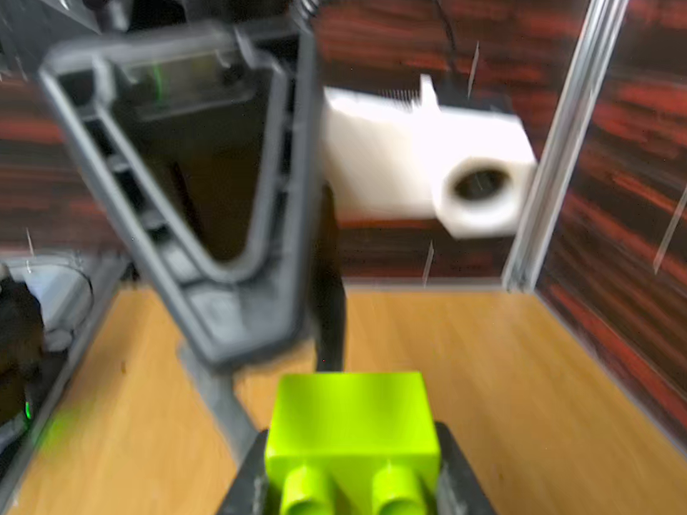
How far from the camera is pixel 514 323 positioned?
2.327 ft

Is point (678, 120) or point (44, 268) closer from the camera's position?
point (678, 120)

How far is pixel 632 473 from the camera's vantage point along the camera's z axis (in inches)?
19.57

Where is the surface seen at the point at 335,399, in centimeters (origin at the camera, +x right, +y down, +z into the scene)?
(-0.2, 2.7, 9.2)

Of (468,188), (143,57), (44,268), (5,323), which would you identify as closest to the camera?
(143,57)

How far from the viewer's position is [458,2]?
2.037ft

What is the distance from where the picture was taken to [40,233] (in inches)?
27.17

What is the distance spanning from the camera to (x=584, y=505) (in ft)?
1.50

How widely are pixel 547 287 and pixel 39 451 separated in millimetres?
772

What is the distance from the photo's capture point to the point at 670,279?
56.4 centimetres

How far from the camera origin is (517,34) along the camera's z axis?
65.5 cm

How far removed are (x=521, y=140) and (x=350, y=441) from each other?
10.5cm

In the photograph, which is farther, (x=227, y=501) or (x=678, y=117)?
(x=678, y=117)

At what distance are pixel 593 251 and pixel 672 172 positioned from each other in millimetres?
166

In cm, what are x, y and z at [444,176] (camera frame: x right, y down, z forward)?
(3.4, -2.6, 14.0)

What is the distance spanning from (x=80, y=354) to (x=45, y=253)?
26.8cm

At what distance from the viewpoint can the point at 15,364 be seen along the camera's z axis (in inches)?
15.40

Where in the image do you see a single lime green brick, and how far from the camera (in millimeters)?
[352,441], 84 millimeters
